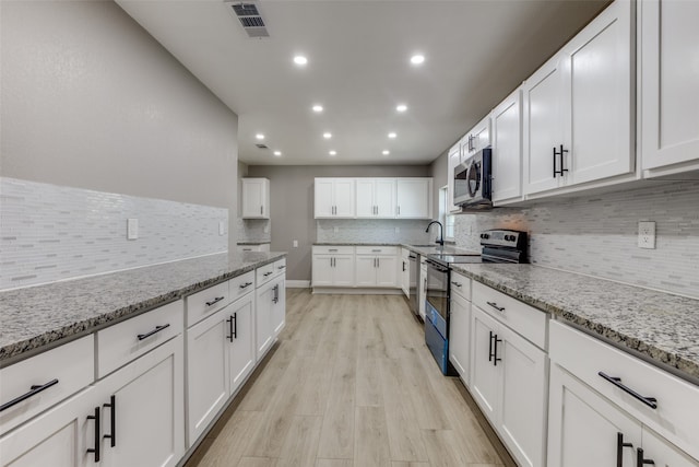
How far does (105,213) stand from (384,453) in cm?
198

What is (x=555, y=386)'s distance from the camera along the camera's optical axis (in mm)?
1041

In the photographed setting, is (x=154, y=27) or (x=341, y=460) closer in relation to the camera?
(x=341, y=460)

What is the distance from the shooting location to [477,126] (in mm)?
2598

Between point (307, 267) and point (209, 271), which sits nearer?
point (209, 271)

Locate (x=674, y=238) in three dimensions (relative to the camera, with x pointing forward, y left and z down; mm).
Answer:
(1208, -1382, 23)

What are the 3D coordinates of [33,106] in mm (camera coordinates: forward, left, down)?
(1236, 1376, -551)

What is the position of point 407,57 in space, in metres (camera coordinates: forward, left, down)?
(2.12, -0.44, -1.31)

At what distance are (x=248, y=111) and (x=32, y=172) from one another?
2.14 metres

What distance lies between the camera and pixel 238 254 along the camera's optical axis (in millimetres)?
2686

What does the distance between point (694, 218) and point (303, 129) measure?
11.3 feet

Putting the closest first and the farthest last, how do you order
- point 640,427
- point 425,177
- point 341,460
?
point 640,427 → point 341,460 → point 425,177

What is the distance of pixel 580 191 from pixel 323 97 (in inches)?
88.5

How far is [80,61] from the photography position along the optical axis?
144cm

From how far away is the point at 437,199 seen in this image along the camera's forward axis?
5.01 metres

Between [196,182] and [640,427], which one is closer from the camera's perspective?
[640,427]

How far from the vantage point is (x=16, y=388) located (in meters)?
0.64

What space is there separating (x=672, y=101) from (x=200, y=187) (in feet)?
9.23

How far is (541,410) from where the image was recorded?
111 centimetres

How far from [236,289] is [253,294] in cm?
32

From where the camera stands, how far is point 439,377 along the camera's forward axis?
7.38ft

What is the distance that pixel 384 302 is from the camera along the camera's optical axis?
14.9ft

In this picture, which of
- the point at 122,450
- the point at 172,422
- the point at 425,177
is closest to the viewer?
the point at 122,450
